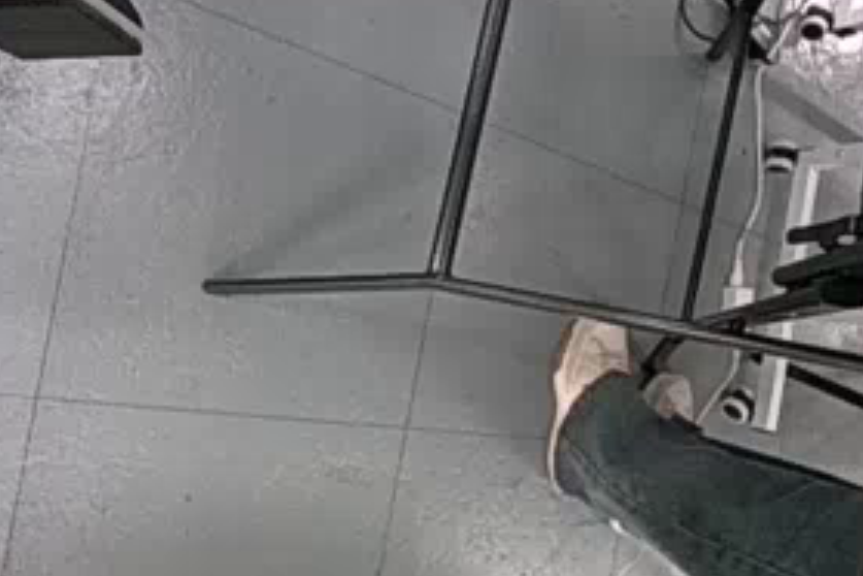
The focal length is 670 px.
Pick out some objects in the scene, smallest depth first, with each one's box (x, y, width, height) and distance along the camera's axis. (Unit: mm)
1. beige shoe: [544, 319, 87, 173], 945 mm
2. beige shoe: [643, 372, 53, 52], 1050 mm

